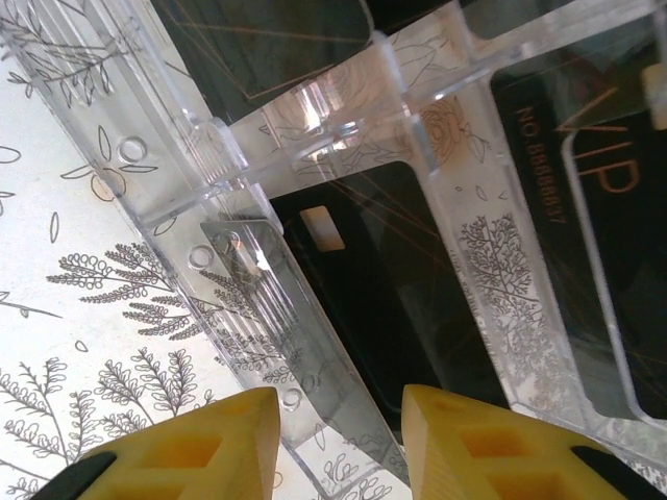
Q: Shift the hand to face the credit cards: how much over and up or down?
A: right: 0.01 m / up: 0.02 m
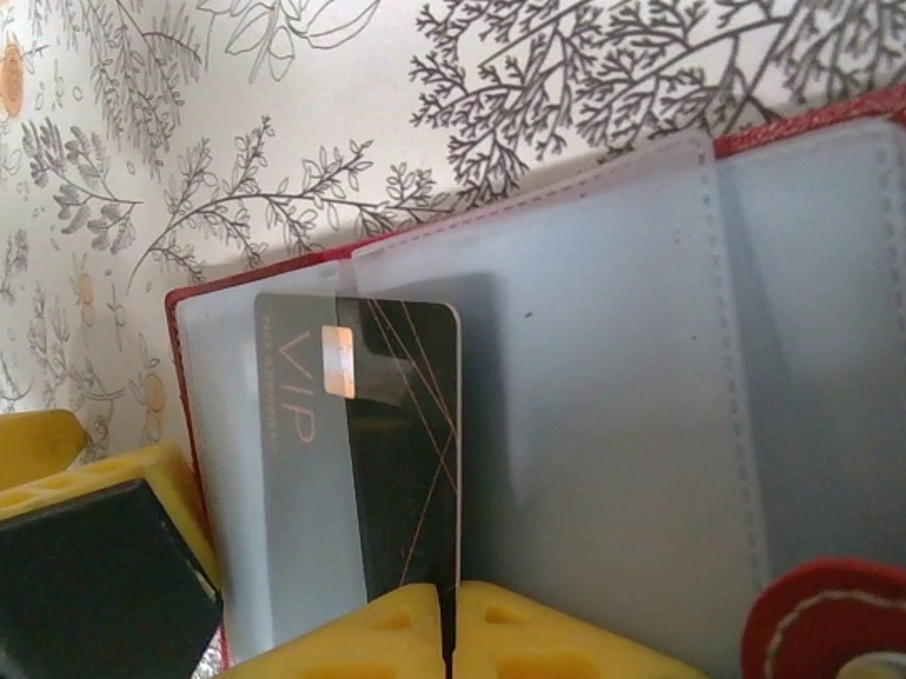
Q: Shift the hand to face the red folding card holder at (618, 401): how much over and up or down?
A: right: 0.02 m / up: 0.03 m
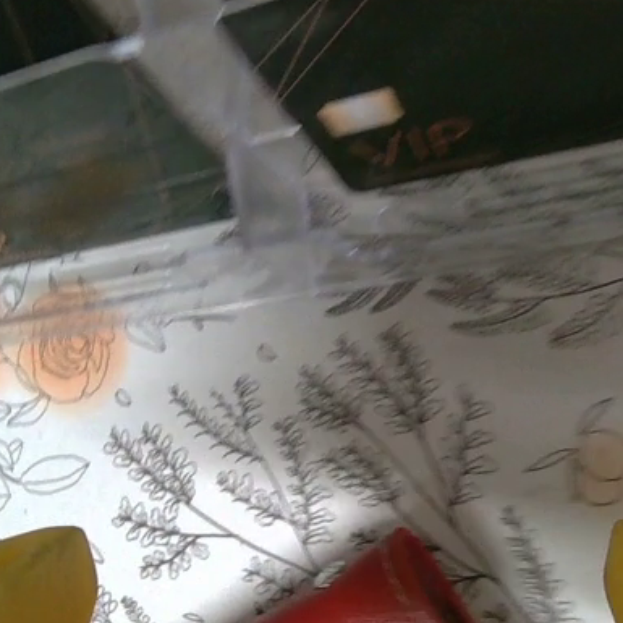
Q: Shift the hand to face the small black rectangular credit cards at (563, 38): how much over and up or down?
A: right: 0.03 m / up: 0.07 m
